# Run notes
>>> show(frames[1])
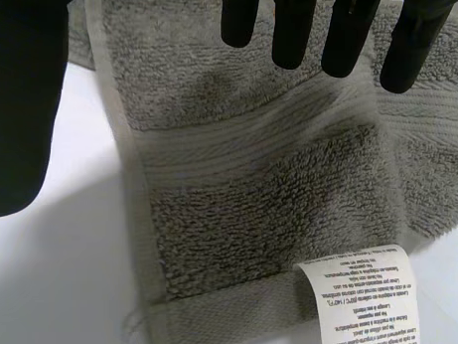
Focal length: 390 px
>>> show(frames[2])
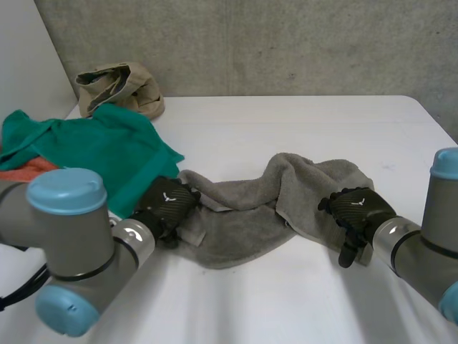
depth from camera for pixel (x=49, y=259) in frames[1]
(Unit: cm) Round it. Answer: around 24 centimetres
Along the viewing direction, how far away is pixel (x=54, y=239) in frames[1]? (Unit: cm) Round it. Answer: around 24 centimetres
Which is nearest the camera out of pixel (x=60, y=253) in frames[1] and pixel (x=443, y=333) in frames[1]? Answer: pixel (x=60, y=253) in frames[1]
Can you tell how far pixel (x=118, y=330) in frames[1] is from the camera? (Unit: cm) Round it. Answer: around 23 centimetres
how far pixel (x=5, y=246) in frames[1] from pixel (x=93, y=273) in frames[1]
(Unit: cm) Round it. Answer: around 5 centimetres
